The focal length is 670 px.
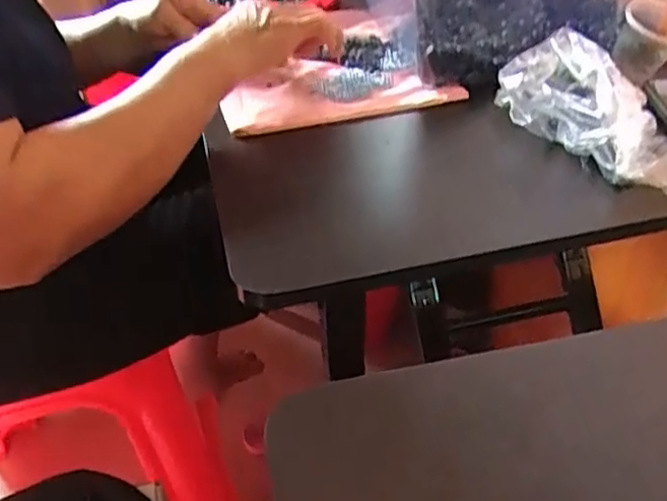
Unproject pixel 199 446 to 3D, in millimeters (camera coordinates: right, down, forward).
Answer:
(-220, 322, 1105)

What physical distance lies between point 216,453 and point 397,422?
0.868 m

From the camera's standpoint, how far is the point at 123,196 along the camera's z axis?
1.676ft

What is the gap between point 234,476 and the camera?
119.2 cm

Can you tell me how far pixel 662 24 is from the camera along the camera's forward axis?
26.18 inches

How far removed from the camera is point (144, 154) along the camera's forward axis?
1.676ft

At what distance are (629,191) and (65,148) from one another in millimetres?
442

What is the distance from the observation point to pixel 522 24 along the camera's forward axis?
77.3 centimetres

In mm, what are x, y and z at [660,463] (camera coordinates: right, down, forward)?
(174, 113, 353)

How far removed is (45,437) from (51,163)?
946 millimetres

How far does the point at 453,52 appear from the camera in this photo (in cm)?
66.7

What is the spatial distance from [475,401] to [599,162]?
0.265 metres

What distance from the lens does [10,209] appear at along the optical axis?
1.611 feet

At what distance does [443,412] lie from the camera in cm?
37.5

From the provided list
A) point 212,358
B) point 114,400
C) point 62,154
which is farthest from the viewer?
point 212,358

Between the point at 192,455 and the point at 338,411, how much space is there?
0.768 meters

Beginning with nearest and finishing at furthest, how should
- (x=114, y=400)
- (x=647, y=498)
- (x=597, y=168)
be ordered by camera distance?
(x=647, y=498) → (x=597, y=168) → (x=114, y=400)

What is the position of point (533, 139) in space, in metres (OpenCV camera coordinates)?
(0.183, -0.101, 0.610)

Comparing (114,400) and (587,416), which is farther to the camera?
(114,400)

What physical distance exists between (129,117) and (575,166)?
0.372m

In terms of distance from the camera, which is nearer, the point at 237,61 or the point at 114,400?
the point at 237,61

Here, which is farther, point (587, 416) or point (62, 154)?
point (62, 154)

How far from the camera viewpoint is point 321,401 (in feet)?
1.216
